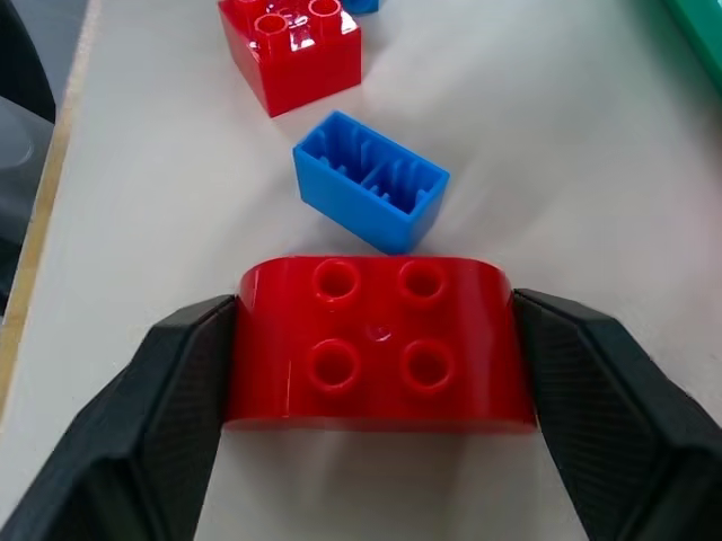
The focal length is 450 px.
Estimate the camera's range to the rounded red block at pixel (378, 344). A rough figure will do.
8 cm.
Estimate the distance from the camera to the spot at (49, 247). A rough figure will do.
11 cm.
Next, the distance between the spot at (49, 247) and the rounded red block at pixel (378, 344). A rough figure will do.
9 cm.
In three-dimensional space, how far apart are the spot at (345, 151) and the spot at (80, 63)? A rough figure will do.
10 cm.
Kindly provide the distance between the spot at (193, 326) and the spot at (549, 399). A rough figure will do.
6 cm.
